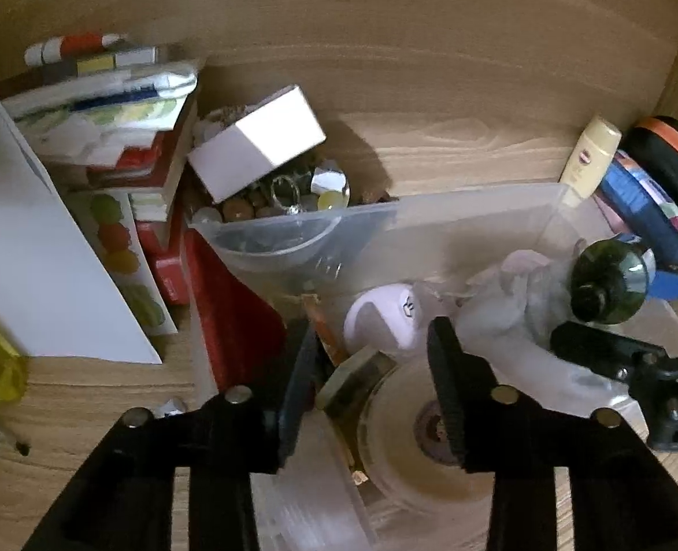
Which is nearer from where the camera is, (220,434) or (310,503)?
(220,434)

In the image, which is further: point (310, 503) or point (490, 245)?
point (490, 245)

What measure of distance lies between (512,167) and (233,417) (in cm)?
34.1

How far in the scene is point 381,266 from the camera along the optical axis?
232mm

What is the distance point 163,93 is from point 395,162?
8.03 inches

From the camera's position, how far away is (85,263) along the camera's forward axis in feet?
0.414

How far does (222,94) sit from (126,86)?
96mm

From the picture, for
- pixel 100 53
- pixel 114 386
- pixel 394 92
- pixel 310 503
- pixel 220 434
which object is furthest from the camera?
pixel 394 92

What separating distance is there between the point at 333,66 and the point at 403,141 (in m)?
0.090

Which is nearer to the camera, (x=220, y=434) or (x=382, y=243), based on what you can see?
(x=220, y=434)

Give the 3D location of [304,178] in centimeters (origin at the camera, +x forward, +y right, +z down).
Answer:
(21.0, -2.1, -5.8)

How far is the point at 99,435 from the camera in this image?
161 millimetres

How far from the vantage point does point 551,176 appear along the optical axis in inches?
13.21

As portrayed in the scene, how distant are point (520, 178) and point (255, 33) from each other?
0.293 m

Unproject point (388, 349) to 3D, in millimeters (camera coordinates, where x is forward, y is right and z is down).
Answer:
(166, 23, 35)

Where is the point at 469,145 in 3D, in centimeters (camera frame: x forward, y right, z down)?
(28.6, 11.6, -11.5)

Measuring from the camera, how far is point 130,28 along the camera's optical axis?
0.152 m

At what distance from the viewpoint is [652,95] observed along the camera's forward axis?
0.263 meters

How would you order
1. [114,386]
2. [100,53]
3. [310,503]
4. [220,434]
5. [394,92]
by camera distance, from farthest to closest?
[394,92]
[114,386]
[100,53]
[310,503]
[220,434]

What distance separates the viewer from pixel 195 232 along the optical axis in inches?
5.57

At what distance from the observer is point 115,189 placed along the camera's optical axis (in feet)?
0.423

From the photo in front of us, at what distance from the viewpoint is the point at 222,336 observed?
12.1 centimetres

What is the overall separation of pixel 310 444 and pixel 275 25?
22.5cm
